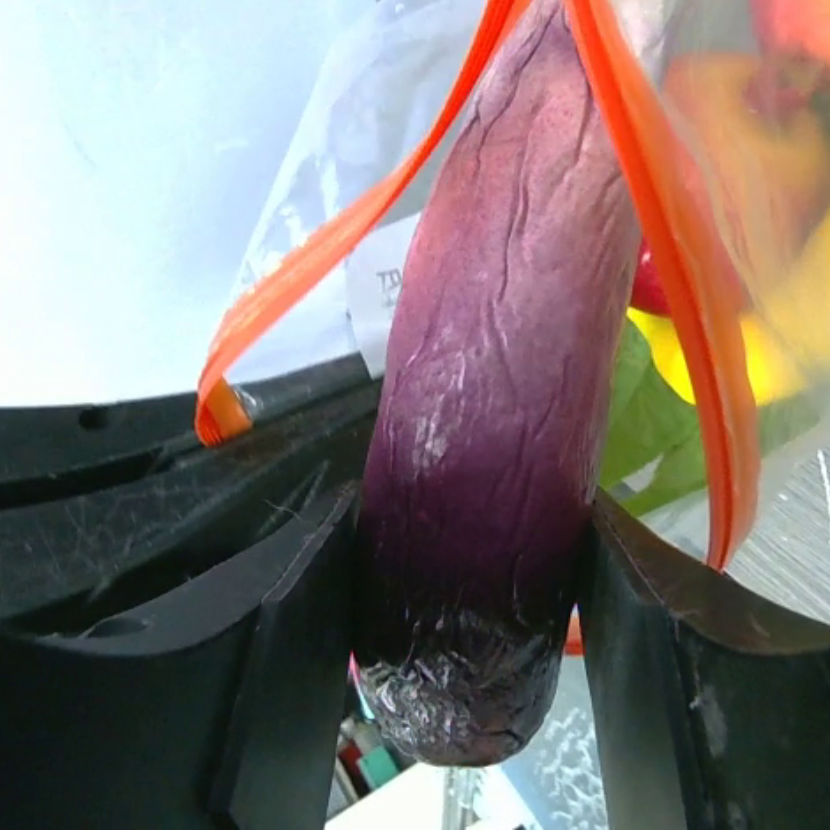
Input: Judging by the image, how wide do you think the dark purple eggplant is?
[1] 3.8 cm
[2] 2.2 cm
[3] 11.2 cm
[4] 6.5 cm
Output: 1
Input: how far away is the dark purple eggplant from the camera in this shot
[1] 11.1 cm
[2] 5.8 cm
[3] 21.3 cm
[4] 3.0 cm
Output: 1
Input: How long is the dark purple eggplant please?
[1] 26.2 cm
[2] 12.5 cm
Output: 2
